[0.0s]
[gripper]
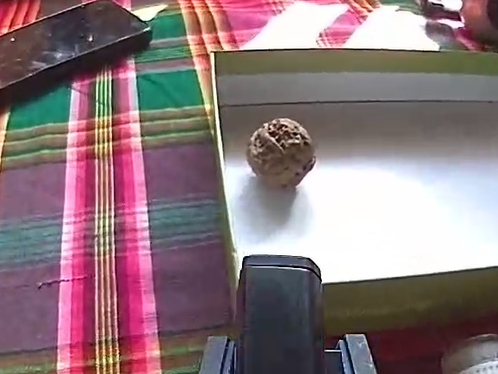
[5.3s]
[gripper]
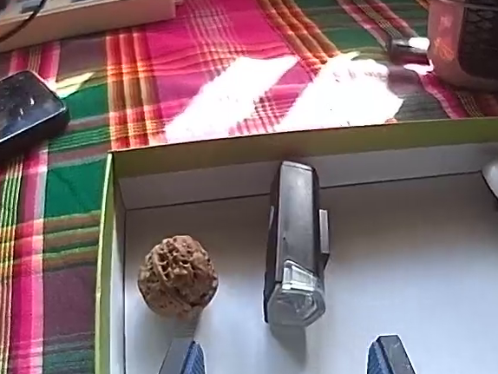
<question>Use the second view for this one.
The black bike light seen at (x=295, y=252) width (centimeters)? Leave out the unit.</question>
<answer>2.0</answer>
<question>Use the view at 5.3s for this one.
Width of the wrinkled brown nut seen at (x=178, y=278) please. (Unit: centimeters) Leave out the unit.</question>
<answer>2.9</answer>
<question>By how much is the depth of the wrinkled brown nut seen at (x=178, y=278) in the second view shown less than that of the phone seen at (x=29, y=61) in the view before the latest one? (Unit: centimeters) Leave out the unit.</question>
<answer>10.5</answer>
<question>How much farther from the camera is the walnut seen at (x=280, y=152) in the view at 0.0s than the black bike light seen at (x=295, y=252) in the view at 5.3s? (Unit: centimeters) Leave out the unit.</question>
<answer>3.3</answer>
